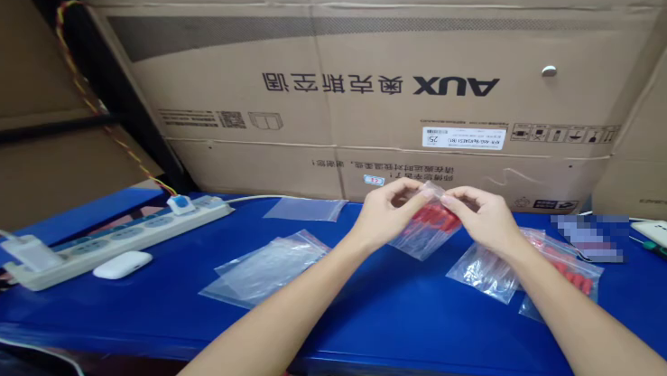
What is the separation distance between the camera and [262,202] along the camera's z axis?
70.9 cm

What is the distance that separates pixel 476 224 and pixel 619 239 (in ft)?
1.185

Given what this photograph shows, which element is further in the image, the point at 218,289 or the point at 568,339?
the point at 218,289

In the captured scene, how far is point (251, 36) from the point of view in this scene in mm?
506

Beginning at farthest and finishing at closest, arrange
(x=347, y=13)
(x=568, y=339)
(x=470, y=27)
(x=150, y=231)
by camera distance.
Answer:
1. (x=150, y=231)
2. (x=347, y=13)
3. (x=470, y=27)
4. (x=568, y=339)

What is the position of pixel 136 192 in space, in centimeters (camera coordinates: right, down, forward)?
(-43.1, 1.9, 82.3)

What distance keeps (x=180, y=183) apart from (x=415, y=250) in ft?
1.972

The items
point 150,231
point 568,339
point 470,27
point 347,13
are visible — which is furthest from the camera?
point 150,231

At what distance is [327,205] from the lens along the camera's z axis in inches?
25.53

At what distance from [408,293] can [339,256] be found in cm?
15.0

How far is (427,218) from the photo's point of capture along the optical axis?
1.282 ft

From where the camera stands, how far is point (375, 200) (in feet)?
1.227

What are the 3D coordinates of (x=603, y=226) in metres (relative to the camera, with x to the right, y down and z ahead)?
(0.535, 0.101, 0.454)

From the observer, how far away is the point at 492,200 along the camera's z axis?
1.066ft

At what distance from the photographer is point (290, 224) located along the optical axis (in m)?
0.600

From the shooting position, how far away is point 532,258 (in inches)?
10.88

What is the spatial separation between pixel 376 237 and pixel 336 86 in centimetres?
34.0

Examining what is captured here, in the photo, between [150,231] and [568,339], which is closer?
[568,339]

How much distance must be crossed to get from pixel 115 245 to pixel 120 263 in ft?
0.174

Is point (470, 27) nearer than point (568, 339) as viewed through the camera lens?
No

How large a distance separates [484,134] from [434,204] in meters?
0.212

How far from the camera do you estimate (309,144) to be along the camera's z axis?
1.988 feet

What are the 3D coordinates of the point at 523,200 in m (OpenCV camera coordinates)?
(0.392, 0.034, 0.521)
